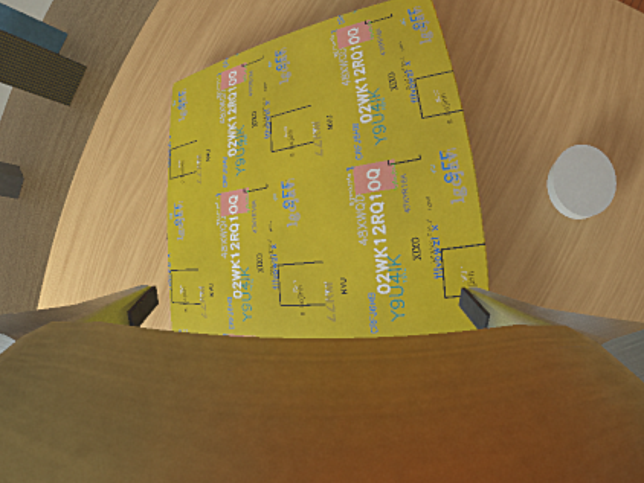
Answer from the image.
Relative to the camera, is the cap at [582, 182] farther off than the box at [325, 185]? no
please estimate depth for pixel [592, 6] Around 15.7 cm.
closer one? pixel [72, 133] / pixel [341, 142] It's pixel [341, 142].
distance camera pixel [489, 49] About 19.2 cm.
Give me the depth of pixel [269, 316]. Somewhere near 22.5 cm.
